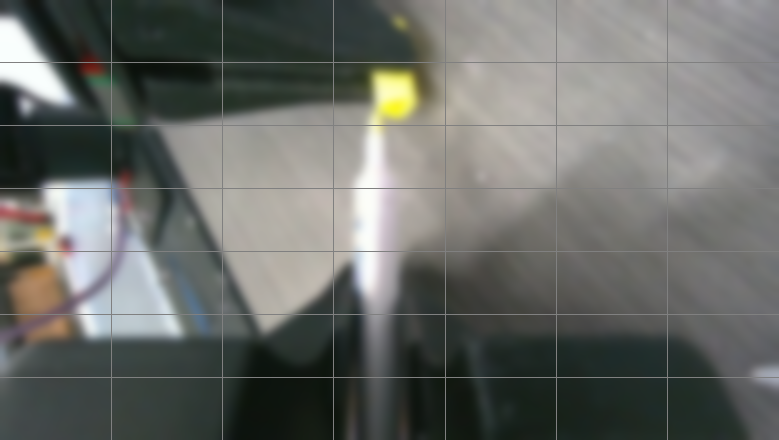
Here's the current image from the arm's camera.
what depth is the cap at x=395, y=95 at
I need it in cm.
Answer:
About 12.3 centimetres
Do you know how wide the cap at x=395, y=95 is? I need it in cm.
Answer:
About 1.3 centimetres
